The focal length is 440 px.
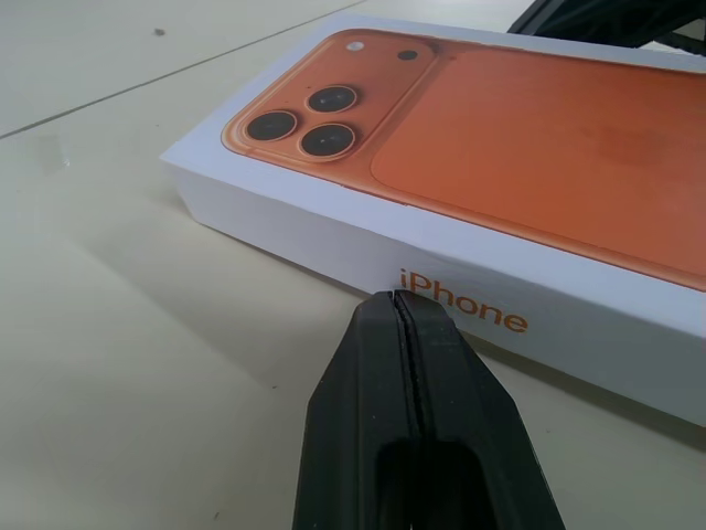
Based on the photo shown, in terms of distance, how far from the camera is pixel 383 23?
15.6cm

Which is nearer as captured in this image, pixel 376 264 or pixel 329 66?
pixel 376 264

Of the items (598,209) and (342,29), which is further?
(342,29)

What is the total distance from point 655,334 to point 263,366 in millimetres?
80

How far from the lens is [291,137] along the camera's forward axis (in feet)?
0.379

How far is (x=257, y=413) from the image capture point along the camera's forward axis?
9.4 centimetres

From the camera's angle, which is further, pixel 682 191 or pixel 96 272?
pixel 96 272

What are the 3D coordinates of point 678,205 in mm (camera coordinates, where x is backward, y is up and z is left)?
(-87, 12, -65)

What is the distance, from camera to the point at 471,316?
0.095 metres

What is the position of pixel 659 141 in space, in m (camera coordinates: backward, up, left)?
(-0.100, 0.029, -0.071)

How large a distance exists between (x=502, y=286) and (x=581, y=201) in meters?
0.026

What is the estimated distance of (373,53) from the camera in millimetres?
143

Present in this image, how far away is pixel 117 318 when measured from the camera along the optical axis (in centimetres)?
11.1

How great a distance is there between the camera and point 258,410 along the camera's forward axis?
3.75 inches

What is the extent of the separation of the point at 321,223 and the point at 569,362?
60 mm

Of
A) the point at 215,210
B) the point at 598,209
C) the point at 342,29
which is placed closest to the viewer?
the point at 598,209

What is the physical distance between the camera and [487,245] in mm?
85

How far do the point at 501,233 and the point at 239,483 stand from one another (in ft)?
0.232

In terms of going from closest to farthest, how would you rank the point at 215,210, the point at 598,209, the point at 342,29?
1. the point at 598,209
2. the point at 215,210
3. the point at 342,29

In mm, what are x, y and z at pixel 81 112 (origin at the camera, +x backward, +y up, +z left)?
(-192, 69, 121)

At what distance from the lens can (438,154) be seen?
0.341ft

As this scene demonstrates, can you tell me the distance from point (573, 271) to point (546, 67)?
0.076 meters

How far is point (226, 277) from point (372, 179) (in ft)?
0.171
